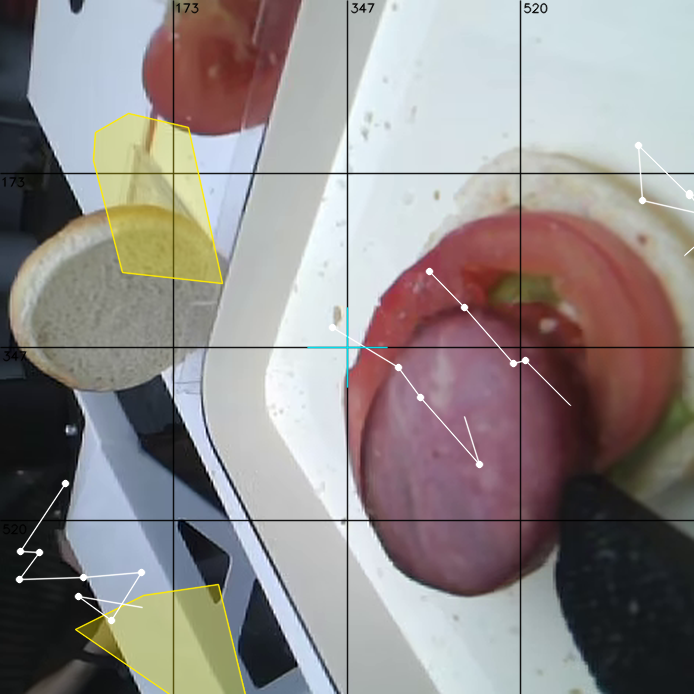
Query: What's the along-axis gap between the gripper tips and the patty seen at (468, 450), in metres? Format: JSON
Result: {"value_m": 0.015}
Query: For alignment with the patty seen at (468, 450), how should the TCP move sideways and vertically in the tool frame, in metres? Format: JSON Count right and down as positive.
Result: {"right_m": 0.029, "down_m": -0.006}
